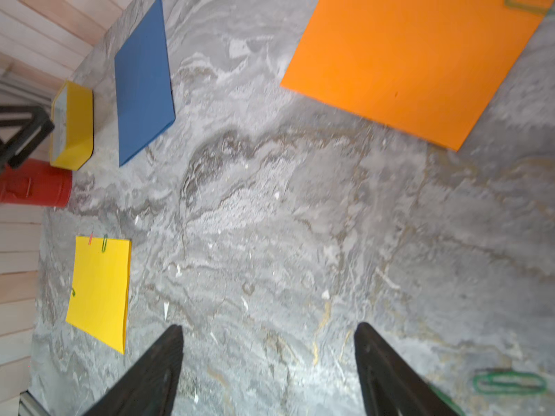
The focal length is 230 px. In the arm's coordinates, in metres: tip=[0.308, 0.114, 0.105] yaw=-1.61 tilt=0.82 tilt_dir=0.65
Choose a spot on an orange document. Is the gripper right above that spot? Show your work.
Orange document: pixel (409, 64)
Where the gripper would land: (343, 295)
Gap right in the picture ≈ 0.053 m
Gap up in the picture ≈ 0.149 m
Picture right, in the arm's axes = (cos(yaw), sin(yaw)) = (cos(-1.61), sin(-1.61)) = (-0.039, -0.999)
Picture up, in the arm's axes = (-sin(yaw), cos(yaw)) = (0.999, -0.039)
Move = gap right × picture right + gap up × picture up = 0.053 × (-0.039, -0.999) + 0.149 × (0.999, -0.039) = (0.147, -0.059) m
New position = tip + move = (0.308, 0.114) + (0.147, -0.059) = (0.455, 0.055) m
Distance to move = √(0.147² + (-0.059)²) = 0.158 m
Lined up (within 0.02 m)? 0.158 ≥ 0.02, so no
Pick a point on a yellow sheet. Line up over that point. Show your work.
Yellow sheet: pixel (100, 292)
Where the gripper would land: (343, 295)
Gap right in the picture ≈ -0.403 m
Gap up in the picture ≈ -0.046 m
Picture right, in the arm's axes = (cos(yaw), sin(yaw)) = (cos(-1.61), sin(-1.61)) = (-0.039, -0.999)
Picture up, in the arm's axes = (-sin(yaw), cos(yaw)) = (0.999, -0.039)
Move = gap right × picture right + gap up × picture up = -0.403 × (-0.039, -0.999) + (-0.046) × (0.999, -0.039) = (-0.030, 0.404) m
New position = tip + move = (0.308, 0.114) + (-0.030, 0.404) = (0.278, 0.518) m
Distance to move = √((-0.030)² + 0.404²) = 0.405 m
Lined up already (within 0.02 m)? 0.405 ≥ 0.02, so no
